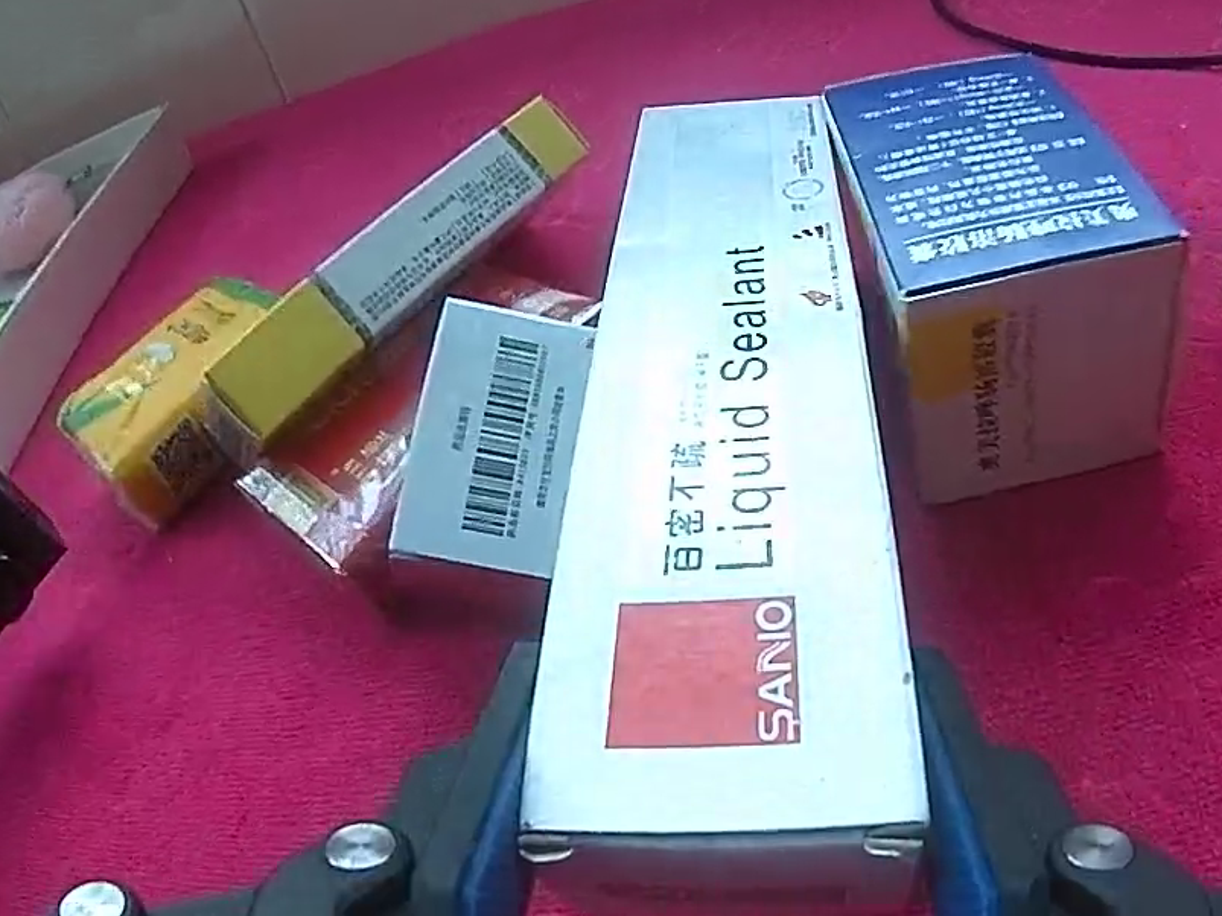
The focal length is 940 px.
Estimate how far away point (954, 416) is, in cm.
16.2
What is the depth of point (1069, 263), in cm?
14.1
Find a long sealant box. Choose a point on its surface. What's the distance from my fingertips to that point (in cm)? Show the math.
Where the fingertips would meet: pixel (732, 686), depth ~ 12.9 cm
Long sealant box: pixel (726, 750), depth ~ 9.5 cm
Forward = object depth - fingertip depth = 9.5 - 12.9 = -3.4 cm
Right of the fingertips ~ -0.1 cm
Down from the fingertips ~ -0.2 cm
Total distance = sqrt(forward**2 + right**2 + down**2) = sqrt((-3.4)**2 + (-0.1)**2 + (-0.2)**2) = 3.4 cm
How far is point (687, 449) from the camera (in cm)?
12.7
